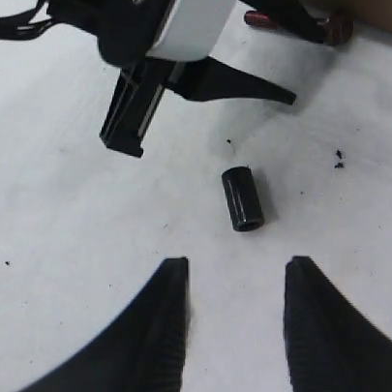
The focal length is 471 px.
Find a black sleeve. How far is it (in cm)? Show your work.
Pixel: (242, 199)
Endpoints: (235, 167), (250, 230)
Size in the image = sqrt((250 - 235)^2 + (230 - 167)^2) = 65 px
Physical size: about 3.8 cm
Depth = focal length * physical size / size in the image = 471 * 3.8 / 65 = 27.5 cm
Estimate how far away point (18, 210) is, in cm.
35.2
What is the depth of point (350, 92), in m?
0.270
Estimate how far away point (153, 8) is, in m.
0.155
